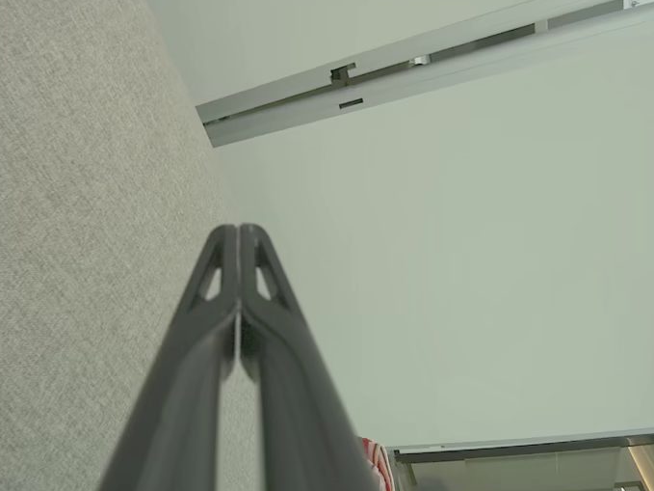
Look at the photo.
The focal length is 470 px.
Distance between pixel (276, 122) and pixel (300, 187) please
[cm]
12.0
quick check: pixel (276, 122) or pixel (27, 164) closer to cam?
pixel (27, 164)
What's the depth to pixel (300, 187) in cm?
77.9
